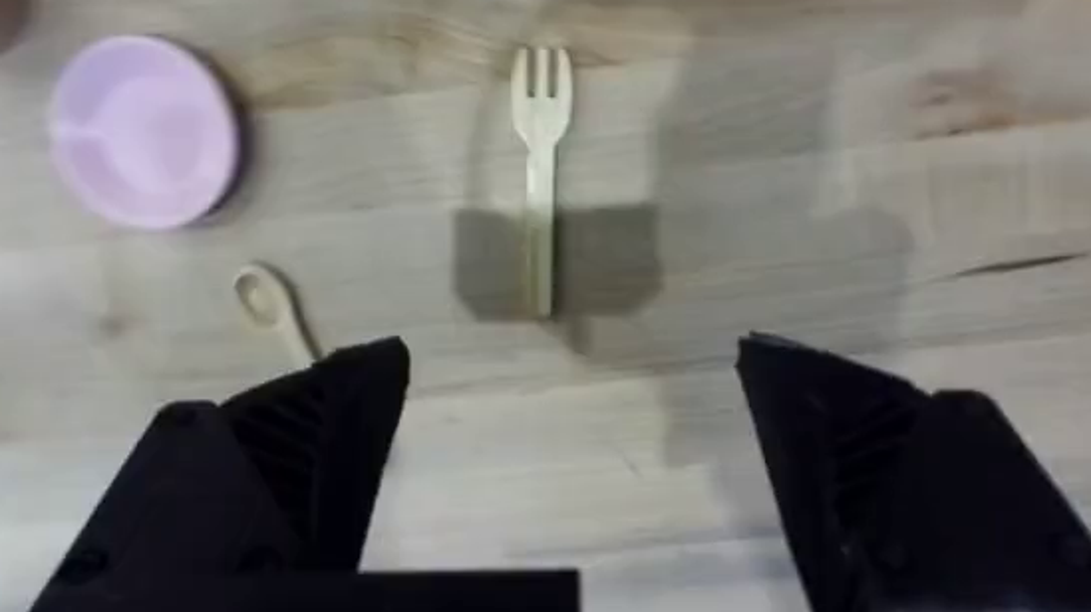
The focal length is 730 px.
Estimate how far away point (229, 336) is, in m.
0.337
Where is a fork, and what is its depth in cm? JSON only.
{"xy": [541, 169], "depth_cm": 31.0}
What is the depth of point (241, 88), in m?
0.311
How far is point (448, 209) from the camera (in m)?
0.317
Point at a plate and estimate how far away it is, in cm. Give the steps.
Position in the image: (144, 132)
Edge pixels: (150, 36), (150, 229)
Span in the image = 229 − 36 = 193 px
Real span ≈ 8.0 cm
Depth = focal length × real span ÷ span in the image = 730 × 8.0 ÷ 193 = 30.3 cm
